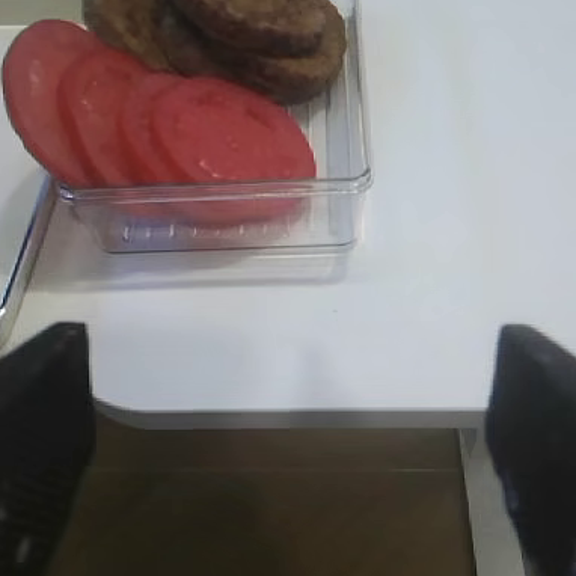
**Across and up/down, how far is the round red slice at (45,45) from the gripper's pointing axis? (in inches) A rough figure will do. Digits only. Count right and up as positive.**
(-4, 1)

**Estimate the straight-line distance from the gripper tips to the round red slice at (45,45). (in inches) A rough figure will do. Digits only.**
10

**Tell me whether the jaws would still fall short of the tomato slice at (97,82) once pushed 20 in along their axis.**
no

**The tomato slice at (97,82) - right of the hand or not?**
no

